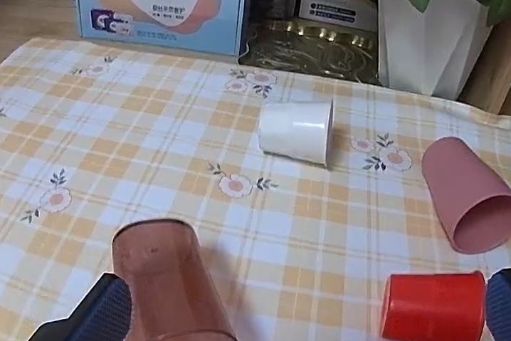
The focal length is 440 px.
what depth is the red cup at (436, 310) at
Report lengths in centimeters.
about 27.5 centimetres
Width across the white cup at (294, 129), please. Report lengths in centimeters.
about 7.0 centimetres
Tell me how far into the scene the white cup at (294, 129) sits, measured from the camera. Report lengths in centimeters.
about 41.4 centimetres
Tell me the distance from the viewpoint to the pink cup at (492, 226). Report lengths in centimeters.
about 39.6 centimetres
